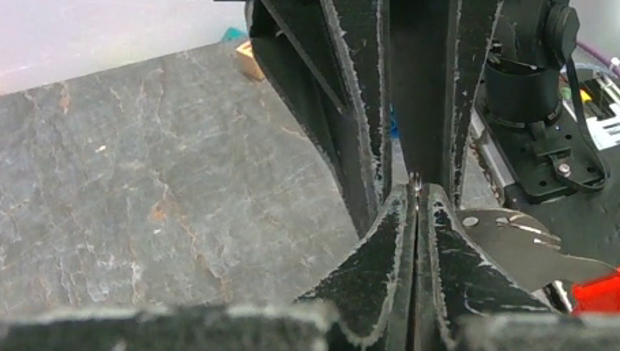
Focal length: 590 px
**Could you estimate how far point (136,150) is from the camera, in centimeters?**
59.3 centimeters

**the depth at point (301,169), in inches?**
20.4 inches

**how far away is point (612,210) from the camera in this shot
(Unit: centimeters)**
39.8 centimeters

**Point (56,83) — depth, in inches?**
28.2 inches

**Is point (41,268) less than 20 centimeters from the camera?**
Nope

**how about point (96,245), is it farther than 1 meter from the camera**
Nope

